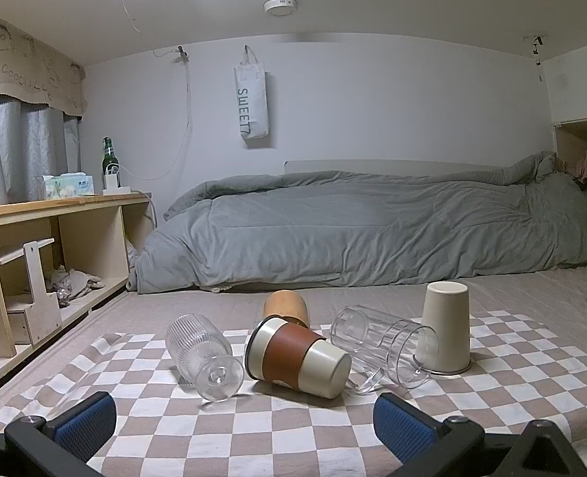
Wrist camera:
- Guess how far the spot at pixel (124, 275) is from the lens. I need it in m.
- 1.228 metres.
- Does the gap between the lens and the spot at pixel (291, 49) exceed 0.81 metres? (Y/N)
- Y.
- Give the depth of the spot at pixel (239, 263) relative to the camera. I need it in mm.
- 1163 millimetres.
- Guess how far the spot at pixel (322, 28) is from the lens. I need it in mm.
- 1479 millimetres.
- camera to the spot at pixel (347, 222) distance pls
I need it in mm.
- 1275 millimetres.
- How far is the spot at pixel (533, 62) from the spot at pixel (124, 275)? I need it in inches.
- 84.1 inches.
